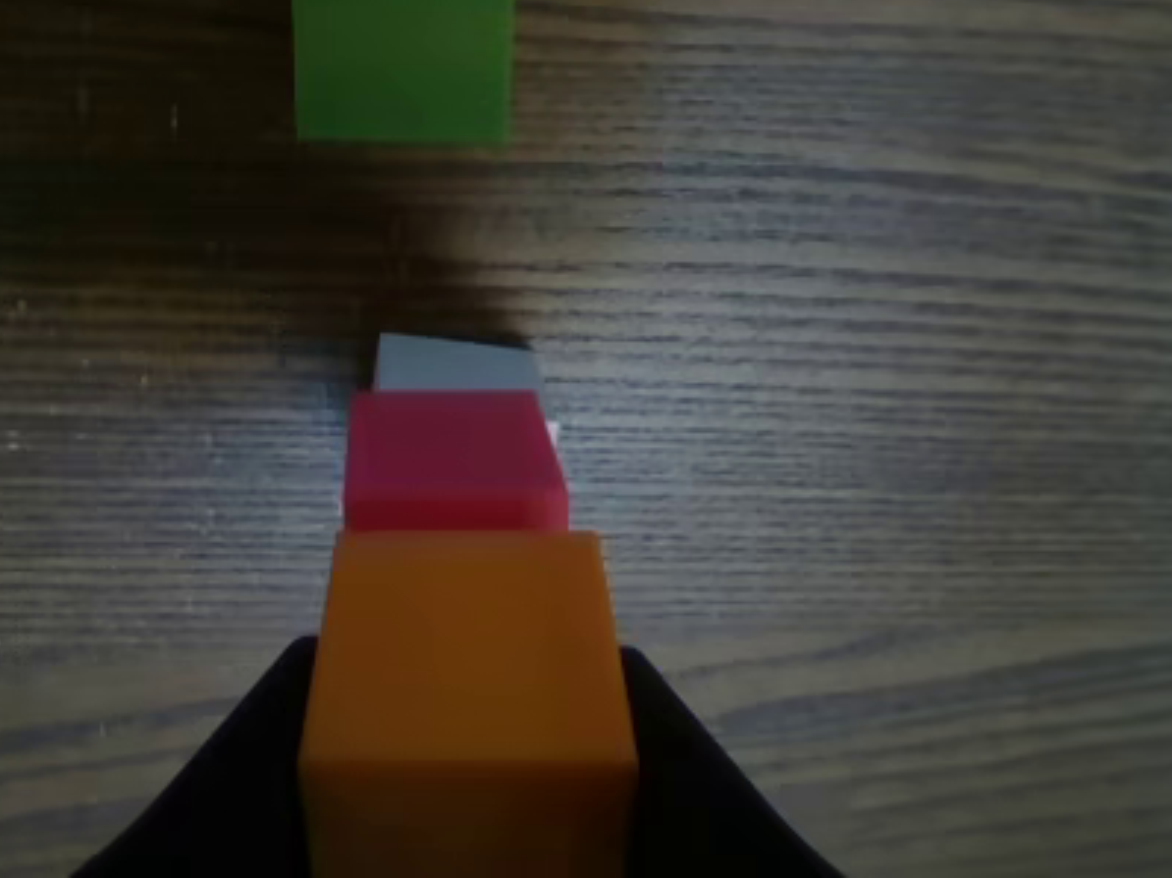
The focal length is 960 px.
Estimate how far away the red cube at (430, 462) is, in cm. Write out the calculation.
Real size ≈ 2.4 cm
Opposite edges: (348, 462), (558, 462)
Apparent size = 558 - 348 = 210 px
Distance from the camera = focal length · real size / apparent size = 960 · 2.4 / 210 = 11.0 cm
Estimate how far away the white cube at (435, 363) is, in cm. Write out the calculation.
Real size ≈ 2.6 cm
Opposite edges: (375, 362), (534, 365)
Apparent size = √((534 - 375)² + (365 - 362)²) = 159 px
Distance from the camera = focal length · real size / apparent size = 960 · 2.6 / 159 = 15.7 cm
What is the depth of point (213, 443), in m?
0.159
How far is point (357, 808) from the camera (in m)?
0.073
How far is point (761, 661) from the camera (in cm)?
18.6
